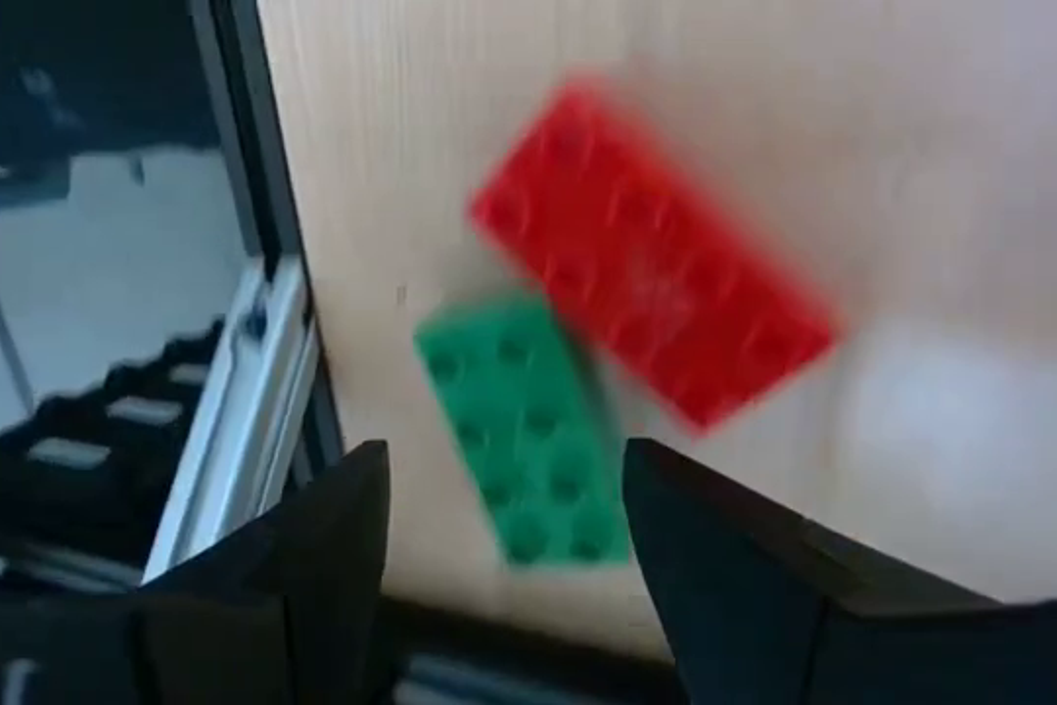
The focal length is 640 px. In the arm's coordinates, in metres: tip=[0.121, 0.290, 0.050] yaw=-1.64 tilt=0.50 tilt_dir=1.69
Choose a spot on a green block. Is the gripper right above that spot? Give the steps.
Green block: at (533, 437)
Spot straight below the gripper: (565, 388)
Error right in the picture ≈ -0.006 m
Error up in the picture ≈ -0.013 m
Picture right, in the arm's axes = (cos(yaw), sin(yaw)) = (cos(-1.64), sin(-1.64)) = (-0.069, -0.998)
Picture up, in the arm's axes = (-sin(yaw), cos(yaw)) = (0.998, -0.069)
Move = error right × picture right + error up × picture up = -0.006 × (-0.069, -0.998) + (-0.013) × (0.998, -0.069) = (-0.013, 0.007) m
New position = tip + move = (0.121, 0.290) + (-0.013, 0.007) = (0.108, 0.297) m
Length of the move = √((-0.013)² + 0.007²) = 0.015 m
Lined up (within 0.02 m)? 0.015 < 0.02, so yes
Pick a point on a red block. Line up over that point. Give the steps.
Red block: at (643, 263)
Spot straight below the gripper: (565, 388)
Error right in the picture ≈ 0.012 m
Error up in the picture ≈ 0.030 m
Picture right, in the arm's axes = (cos(yaw), sin(yaw)) = (cos(-1.64), sin(-1.64)) = (-0.069, -0.998)
Picture up, in the arm's axes = (-sin(yaw), cos(yaw)) = (0.998, -0.069)
Move = error right × picture right + error up × picture up = 0.012 × (-0.069, -0.998) + 0.030 × (0.998, -0.069) = (0.029, -0.014) m
New position = tip + move = (0.121, 0.290) + (0.029, -0.014) = (0.150, 0.276) m
Length of the move = √(0.029² + (-0.014)²) = 0.032 m
Lined up already (within 0.02 m)? 0.032 ≥ 0.02, so no
